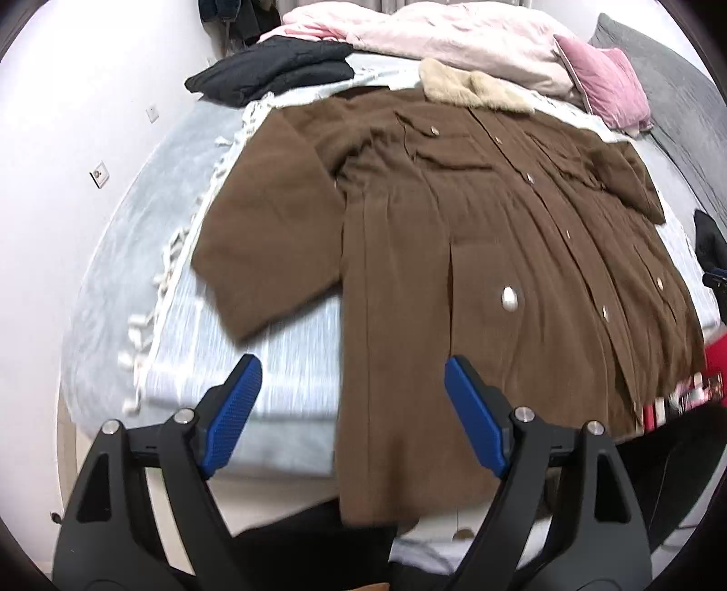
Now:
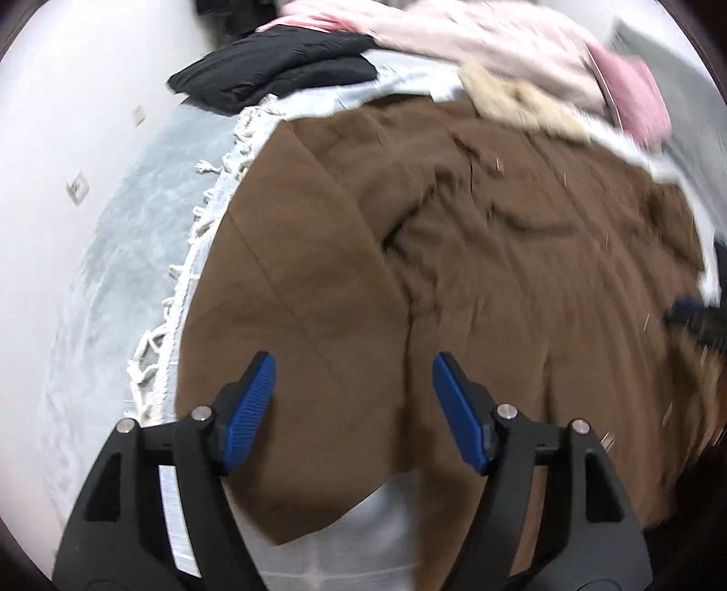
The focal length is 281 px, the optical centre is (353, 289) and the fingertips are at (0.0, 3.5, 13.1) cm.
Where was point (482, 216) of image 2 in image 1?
[407, 158]
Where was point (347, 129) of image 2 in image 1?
[319, 112]
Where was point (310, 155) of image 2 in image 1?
[293, 128]
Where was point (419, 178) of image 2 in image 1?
[361, 136]
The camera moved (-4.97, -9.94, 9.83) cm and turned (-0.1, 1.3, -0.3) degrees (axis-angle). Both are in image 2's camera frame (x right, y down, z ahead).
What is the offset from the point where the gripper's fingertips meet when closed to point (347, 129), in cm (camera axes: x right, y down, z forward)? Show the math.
In image 1: (319, 112)
Lens distortion: too large to triangulate
Estimated depth ~ 25.0 cm
Right of the camera ~ -0.5 cm
Down from the camera ~ -16.1 cm
Offset = (right, down, depth) - fingertips = (-0.5, -16.1, 25.0) - (0.0, 3.5, 13.1) = (-0.5, -19.6, 11.9) cm
Would closing now pinch that exact spot? no
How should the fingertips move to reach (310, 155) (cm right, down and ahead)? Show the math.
In image 1: (293, 128)
Lens distortion: too large to triangulate
Estimated depth ~ 20.2 cm
Right of the camera ~ -3.4 cm
Down from the camera ~ -10.6 cm
Offset = (right, down, depth) - fingertips = (-3.4, -10.6, 20.2) - (0.0, 3.5, 13.1) = (-3.4, -14.1, 7.1) cm
Would closing now pinch that exact spot? no
